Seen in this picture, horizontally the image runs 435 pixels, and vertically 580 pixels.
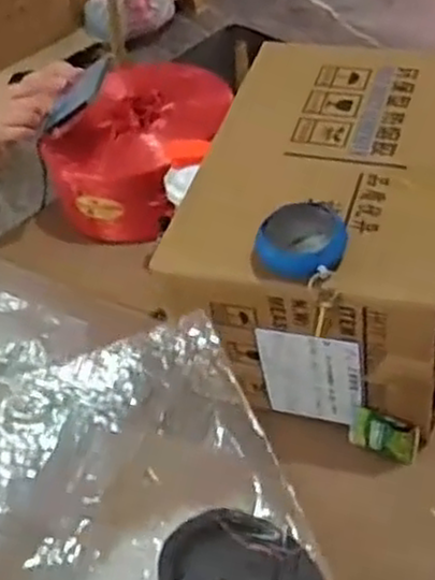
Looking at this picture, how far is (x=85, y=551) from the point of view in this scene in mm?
607

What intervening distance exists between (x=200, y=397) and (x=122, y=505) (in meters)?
0.102

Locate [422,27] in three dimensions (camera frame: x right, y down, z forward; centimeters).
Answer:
(58.8, -75.4, 221.7)

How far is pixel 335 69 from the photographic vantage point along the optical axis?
2.938 ft

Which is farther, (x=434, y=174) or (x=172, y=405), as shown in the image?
(x=434, y=174)

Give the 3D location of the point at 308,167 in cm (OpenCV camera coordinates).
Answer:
(9.4, -12.7, 80.8)

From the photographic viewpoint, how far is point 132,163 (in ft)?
3.481

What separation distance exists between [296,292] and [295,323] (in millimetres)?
45

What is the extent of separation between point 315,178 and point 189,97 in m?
0.381

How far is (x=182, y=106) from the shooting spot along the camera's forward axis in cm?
110.6

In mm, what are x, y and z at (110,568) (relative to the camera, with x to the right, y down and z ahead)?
(-78, 206, 602)

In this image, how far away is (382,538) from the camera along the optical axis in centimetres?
94.4

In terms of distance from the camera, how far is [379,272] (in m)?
0.708

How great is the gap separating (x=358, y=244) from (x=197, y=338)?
0.179 meters

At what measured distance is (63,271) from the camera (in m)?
1.160

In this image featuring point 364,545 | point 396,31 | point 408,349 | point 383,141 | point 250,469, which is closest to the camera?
point 250,469

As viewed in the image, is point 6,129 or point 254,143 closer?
point 254,143

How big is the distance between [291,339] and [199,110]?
452mm

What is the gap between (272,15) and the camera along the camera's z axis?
2.423m

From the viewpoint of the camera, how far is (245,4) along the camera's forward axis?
2.486 m

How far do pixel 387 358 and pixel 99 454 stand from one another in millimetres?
288

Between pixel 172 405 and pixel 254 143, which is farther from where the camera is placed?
pixel 254 143

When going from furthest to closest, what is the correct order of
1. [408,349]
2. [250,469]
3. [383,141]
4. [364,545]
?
1. [364,545]
2. [383,141]
3. [408,349]
4. [250,469]
